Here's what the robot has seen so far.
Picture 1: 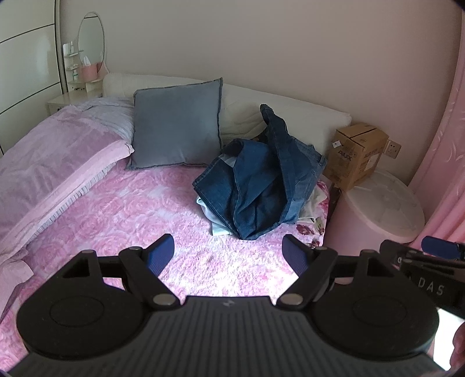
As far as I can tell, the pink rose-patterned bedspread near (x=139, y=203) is 74.2 centimetres from the camera.
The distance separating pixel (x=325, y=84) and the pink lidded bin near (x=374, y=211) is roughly 61.5 centimetres.
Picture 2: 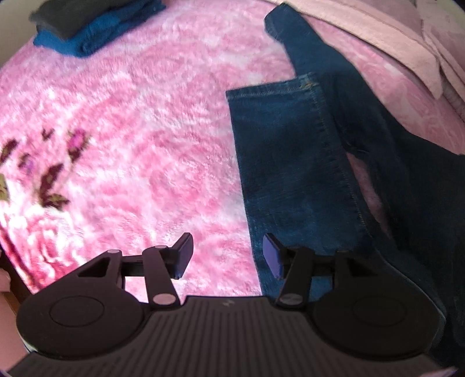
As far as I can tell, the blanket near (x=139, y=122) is 24.6 centimetres from the camera.
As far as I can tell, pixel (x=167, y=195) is 21.7 centimetres from the camera.
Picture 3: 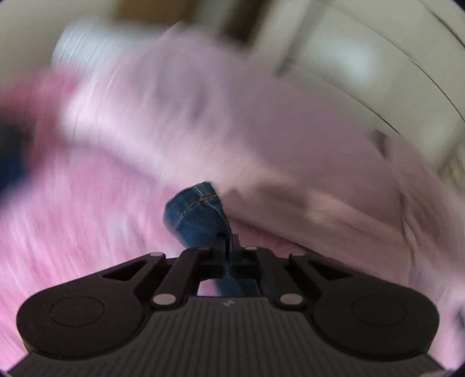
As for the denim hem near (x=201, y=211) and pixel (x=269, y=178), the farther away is pixel (x=269, y=178).
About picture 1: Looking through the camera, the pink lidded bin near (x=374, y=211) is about 72.5 centimetres away.
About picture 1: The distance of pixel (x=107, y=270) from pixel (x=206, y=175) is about 64.0 centimetres.
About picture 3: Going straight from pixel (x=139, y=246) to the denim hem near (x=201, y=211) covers 12.8 centimetres.
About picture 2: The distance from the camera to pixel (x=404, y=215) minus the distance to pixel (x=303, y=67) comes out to -6.0 centimetres.
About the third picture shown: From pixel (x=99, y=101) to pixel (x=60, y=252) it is 21.7 centimetres.
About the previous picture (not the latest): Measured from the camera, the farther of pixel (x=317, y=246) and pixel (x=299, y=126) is pixel (x=299, y=126).
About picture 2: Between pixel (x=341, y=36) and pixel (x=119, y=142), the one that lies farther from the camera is pixel (x=341, y=36).
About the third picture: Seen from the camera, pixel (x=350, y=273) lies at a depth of 7.0 centimetres.
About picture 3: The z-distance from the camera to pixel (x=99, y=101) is 26.3 centimetres.
